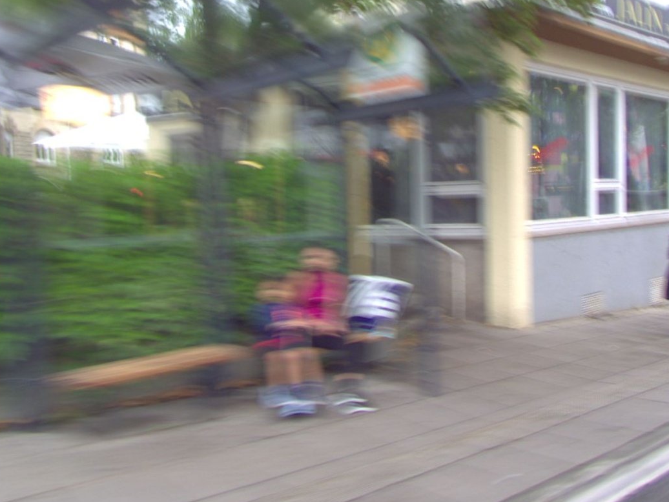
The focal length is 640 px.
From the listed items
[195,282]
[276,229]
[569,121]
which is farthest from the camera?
[569,121]

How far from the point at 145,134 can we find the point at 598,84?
7.58 meters

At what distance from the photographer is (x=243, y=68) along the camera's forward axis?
445 cm

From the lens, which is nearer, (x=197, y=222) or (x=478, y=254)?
(x=197, y=222)

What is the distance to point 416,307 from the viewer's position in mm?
9170

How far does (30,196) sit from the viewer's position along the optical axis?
4.23 metres

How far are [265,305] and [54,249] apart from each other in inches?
61.7

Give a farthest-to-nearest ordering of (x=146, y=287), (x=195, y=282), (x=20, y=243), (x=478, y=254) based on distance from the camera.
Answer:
(x=478, y=254)
(x=195, y=282)
(x=146, y=287)
(x=20, y=243)

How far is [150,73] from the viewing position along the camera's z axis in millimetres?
6846

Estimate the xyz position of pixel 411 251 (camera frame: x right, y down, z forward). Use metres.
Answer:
(1.09, 0.00, 9.46)

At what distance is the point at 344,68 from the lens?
3.85 metres

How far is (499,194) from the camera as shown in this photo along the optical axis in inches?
350

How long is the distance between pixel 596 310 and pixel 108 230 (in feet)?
27.6

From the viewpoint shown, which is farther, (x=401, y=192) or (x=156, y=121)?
(x=156, y=121)

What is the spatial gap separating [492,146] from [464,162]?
739 millimetres

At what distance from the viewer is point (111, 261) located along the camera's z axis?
4.60 m

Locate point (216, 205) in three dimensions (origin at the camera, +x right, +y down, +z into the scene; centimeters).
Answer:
(-94, -35, 497)

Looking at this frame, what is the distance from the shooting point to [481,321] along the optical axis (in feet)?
29.8

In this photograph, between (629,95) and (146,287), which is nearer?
(146,287)

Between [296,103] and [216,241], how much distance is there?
563 cm

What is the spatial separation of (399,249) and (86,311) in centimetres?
584

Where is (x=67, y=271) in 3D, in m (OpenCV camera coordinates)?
(-1.88, 0.14, 4.36)

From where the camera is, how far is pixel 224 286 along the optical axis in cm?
521
